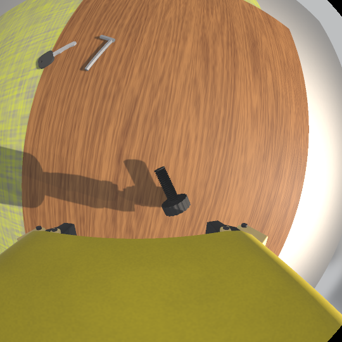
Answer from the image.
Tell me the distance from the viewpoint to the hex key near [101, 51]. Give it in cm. 11.2
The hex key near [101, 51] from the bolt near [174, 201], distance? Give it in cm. 16.6
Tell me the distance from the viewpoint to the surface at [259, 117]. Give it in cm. 15.0
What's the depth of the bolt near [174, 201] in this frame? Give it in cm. 12.6
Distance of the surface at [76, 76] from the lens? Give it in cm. 11.5
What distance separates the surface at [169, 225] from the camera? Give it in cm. 14.6
